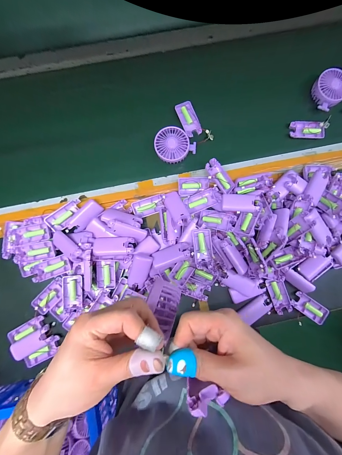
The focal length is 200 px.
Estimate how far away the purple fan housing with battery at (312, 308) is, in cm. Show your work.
Endpoints: (295, 293), (327, 316)
True size: about 10.4 cm
Size in pixels = sqrt((327 - 295)^2 + (316 - 293)^2) = 39 px
Distance = focal length * true size / size in pixels = 200 * 10.4 / 39 = 53.3 cm
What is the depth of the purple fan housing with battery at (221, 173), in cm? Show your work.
Endpoints: (208, 161), (231, 191)
True size: about 9.8 cm
Size in pixels = sqrt((231 - 208)^2 + (191 - 161)^2) = 38 px
Distance = focal length * true size / size in pixels = 200 * 9.8 / 38 = 51.6 cm
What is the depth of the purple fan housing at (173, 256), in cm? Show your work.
Endpoints: (152, 265), (189, 247)
True size: about 10.1 cm
Size in pixels = sqrt((189 - 152)^2 + (265 - 247)^2) = 41 px
Distance = focal length * true size / size in pixels = 200 * 10.1 / 41 = 49.3 cm
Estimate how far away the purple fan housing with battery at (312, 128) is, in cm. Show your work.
Endpoints: (289, 131), (329, 125)
True size: about 11.1 cm
Size in pixels = sqrt((329 - 289)^2 + (131 - 125)^2) = 40 px
Distance = focal length * true size / size in pixels = 200 * 11.1 / 40 = 55.5 cm
